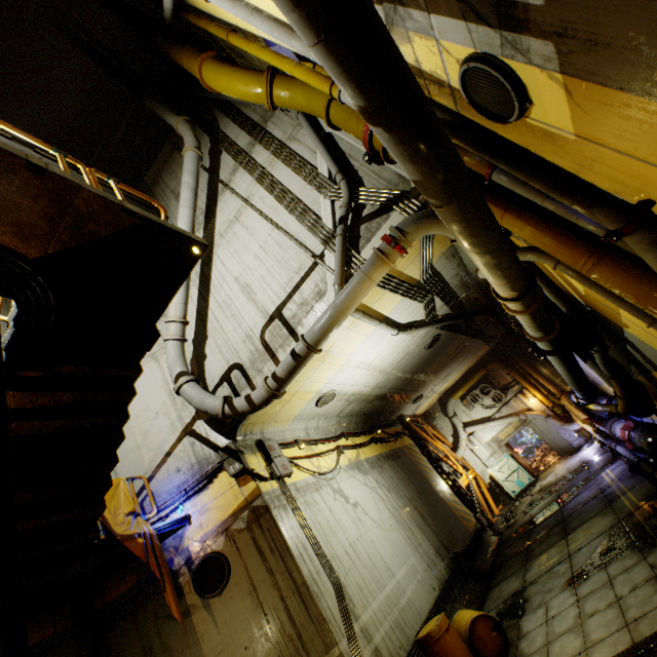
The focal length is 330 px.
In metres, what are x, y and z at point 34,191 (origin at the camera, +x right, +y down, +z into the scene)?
(-3.64, -1.70, 4.07)

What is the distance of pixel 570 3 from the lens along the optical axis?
7.14ft

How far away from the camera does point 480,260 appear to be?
441 centimetres

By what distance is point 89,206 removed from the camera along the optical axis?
451 cm

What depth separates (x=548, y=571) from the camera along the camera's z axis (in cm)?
838

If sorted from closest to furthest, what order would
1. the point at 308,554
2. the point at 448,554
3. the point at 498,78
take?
the point at 498,78 → the point at 308,554 → the point at 448,554

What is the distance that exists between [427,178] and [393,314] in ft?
22.4

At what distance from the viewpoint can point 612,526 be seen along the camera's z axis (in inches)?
313

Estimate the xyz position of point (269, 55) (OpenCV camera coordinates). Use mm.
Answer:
(-1254, -5788, 6977)

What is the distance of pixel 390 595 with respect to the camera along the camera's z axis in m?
8.37

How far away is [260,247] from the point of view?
31.8 feet

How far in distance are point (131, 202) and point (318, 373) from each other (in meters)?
9.11

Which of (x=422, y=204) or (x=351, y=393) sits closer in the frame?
(x=422, y=204)

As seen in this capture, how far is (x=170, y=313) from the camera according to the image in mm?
9312

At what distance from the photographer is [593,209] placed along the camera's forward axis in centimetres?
317

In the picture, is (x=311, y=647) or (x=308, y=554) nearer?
(x=311, y=647)

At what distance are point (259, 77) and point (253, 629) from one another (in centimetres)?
1280

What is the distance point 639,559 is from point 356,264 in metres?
7.87

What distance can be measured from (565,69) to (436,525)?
14.1 meters

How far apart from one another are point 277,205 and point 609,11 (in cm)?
837

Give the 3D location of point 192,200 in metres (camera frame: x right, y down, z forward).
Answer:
(-4.19, -3.94, 10.12)

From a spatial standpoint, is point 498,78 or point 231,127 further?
point 231,127

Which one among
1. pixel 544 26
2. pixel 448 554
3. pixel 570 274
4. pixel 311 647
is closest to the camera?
pixel 544 26
